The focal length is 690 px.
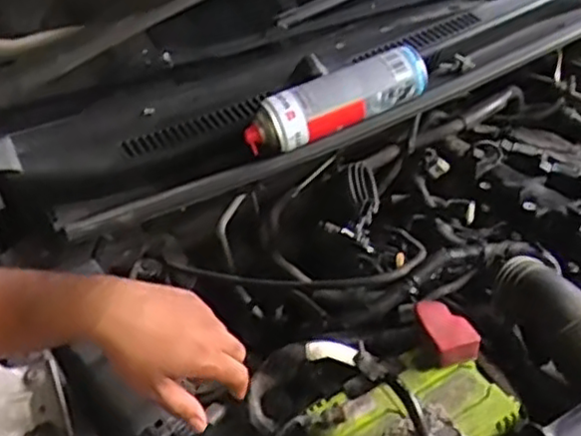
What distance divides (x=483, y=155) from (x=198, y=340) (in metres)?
0.627

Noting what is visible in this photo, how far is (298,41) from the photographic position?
3.179 ft

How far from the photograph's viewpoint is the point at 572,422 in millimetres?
613

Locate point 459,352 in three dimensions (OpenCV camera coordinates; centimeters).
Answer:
(17.4, 13.8, 70.9)

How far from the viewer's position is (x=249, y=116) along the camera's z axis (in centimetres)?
80.2

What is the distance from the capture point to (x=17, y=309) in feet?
1.897

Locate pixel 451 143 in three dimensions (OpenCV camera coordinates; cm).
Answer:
(25.3, -11.7, 107.5)

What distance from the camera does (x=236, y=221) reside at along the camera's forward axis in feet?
3.640

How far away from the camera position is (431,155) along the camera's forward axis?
3.208 feet

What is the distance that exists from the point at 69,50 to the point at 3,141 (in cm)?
19.4

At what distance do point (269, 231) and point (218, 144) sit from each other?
0.276 metres

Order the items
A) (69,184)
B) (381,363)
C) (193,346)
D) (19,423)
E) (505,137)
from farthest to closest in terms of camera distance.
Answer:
(505,137) > (69,184) > (381,363) > (19,423) > (193,346)

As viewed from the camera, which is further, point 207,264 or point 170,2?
point 207,264

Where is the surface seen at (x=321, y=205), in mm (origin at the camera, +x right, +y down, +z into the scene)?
(46, -19, 1029)

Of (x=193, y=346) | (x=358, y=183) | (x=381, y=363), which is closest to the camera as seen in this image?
(x=193, y=346)

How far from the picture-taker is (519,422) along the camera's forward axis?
68.2 cm

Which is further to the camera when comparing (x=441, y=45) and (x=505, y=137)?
(x=505, y=137)

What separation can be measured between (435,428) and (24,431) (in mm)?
377

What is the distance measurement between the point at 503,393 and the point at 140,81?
589 millimetres

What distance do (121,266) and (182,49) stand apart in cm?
33.4

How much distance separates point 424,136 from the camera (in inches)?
41.24

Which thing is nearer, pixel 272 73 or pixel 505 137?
pixel 272 73

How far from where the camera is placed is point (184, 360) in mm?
568
